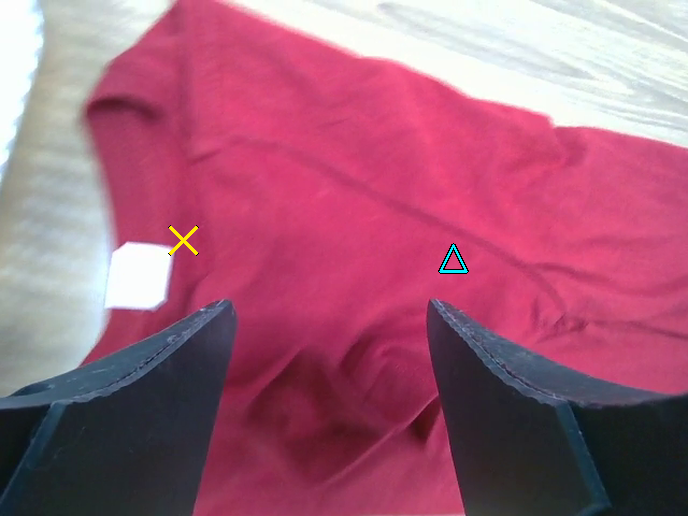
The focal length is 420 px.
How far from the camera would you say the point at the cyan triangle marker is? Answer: 0.233 m
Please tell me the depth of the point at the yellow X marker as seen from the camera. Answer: 0.203 m
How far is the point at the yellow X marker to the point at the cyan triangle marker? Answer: 0.141 m
